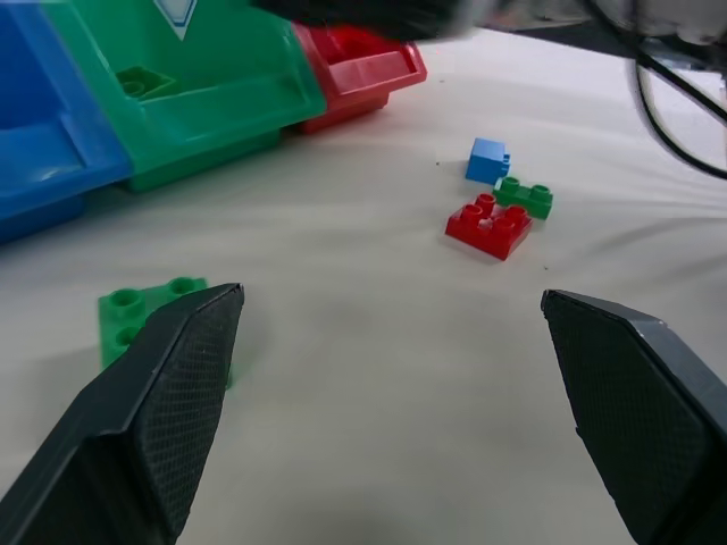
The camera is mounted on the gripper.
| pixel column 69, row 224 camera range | 0.189 m |
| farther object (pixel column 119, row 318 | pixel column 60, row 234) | pixel column 60, row 234 |
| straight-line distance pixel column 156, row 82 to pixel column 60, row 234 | 0.091 m |
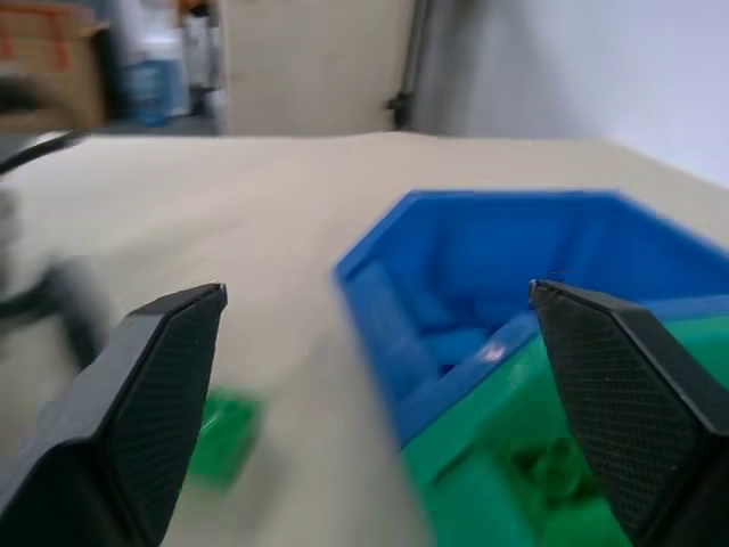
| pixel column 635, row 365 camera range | 0.067 m |
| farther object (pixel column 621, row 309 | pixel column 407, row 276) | pixel column 407, row 276 |
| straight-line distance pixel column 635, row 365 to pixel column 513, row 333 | 0.084 m |
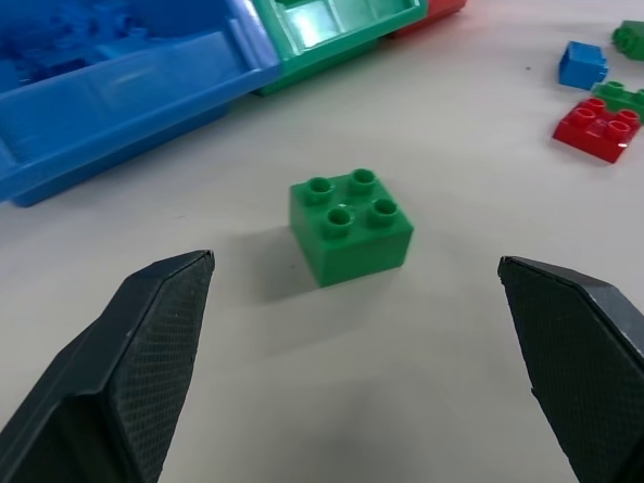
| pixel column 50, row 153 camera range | 0.126 m |
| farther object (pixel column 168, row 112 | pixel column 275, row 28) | pixel column 275, row 28 |
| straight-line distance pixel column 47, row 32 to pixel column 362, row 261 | 0.210 m |
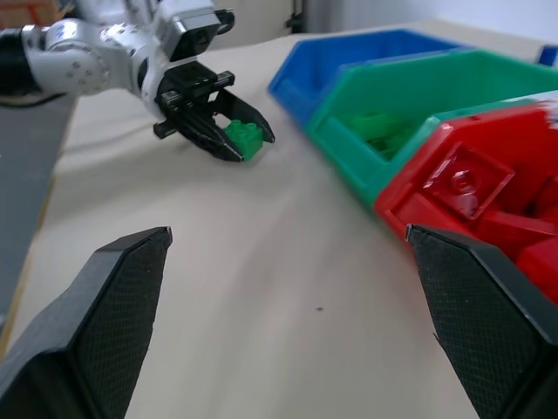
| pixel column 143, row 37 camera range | 0.328 m |
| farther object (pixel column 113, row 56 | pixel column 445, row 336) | pixel column 113, row 56 |
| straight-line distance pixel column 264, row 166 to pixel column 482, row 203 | 0.196 m |
